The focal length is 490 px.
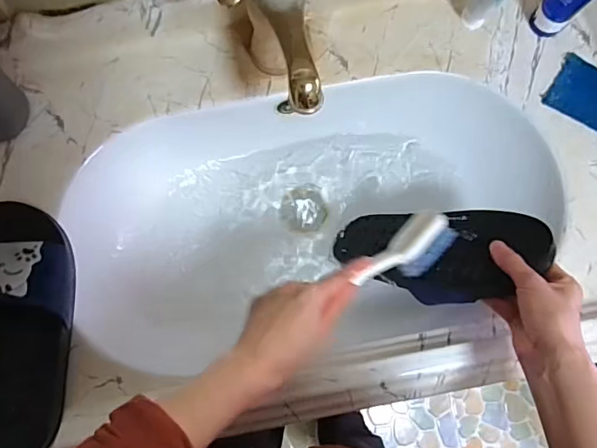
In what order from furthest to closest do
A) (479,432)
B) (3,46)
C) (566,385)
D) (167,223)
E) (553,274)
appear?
(479,432) → (167,223) → (3,46) → (553,274) → (566,385)

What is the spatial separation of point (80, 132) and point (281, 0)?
278 millimetres

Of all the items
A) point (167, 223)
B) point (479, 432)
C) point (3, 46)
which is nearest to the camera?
point (3, 46)

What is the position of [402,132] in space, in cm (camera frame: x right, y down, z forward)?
(14.0, -12.3, 66.3)

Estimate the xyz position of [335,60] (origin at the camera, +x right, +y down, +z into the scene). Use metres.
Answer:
(0.043, -0.193, 0.581)

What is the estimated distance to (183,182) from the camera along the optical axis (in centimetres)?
65.0

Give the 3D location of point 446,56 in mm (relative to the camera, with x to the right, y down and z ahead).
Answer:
(175, -198, 584)

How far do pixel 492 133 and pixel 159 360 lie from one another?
0.477 metres

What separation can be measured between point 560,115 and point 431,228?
0.210 metres

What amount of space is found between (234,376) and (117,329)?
0.210 m

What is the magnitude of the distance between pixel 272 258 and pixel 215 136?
177 mm

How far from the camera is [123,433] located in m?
0.344

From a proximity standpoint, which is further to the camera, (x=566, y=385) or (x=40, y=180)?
(x=40, y=180)

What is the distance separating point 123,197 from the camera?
1.959ft

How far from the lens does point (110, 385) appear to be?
0.505 m

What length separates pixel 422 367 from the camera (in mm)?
499

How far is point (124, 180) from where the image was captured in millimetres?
595

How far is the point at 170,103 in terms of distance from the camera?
22.42 inches

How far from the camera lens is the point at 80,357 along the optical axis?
1.674 ft

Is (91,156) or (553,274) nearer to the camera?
(553,274)

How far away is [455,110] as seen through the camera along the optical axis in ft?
2.018

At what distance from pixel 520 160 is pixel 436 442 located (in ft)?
3.046

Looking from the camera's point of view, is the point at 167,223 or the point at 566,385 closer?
the point at 566,385
